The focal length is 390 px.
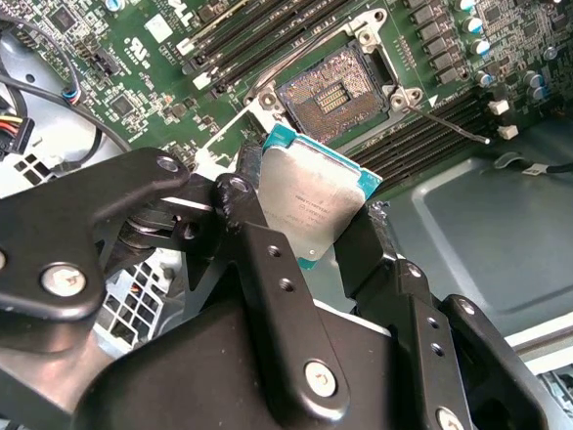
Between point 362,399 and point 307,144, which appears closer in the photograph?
point 362,399

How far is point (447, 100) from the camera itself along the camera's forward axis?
25.7cm

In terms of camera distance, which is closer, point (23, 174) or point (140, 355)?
point (140, 355)

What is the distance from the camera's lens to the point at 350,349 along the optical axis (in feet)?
0.268

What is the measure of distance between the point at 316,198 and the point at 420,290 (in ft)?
0.164

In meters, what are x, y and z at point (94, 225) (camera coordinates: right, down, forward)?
(-0.038, 0.002, 0.076)

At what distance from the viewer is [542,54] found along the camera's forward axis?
0.796 feet

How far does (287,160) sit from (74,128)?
211 mm

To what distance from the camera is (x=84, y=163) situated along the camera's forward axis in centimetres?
28.7

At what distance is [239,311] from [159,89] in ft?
0.708

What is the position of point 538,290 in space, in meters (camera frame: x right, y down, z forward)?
(0.122, 0.037, 0.187)

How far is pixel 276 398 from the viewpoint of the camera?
0.061m

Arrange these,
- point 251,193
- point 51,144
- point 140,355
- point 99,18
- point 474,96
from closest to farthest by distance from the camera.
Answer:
point 140,355, point 251,193, point 99,18, point 474,96, point 51,144

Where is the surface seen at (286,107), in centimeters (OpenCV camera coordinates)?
(0.0, -7.1, 25.5)

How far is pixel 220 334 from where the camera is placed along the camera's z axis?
2.76 inches

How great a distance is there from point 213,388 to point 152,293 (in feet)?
0.933

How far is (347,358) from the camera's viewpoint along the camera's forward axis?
79 mm

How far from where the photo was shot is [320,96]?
0.829 feet

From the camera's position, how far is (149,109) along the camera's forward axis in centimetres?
25.9

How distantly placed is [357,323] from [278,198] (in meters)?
0.065

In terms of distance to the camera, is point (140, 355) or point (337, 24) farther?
point (337, 24)

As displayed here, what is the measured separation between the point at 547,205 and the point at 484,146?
70 millimetres

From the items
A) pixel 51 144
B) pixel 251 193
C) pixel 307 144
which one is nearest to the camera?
pixel 251 193
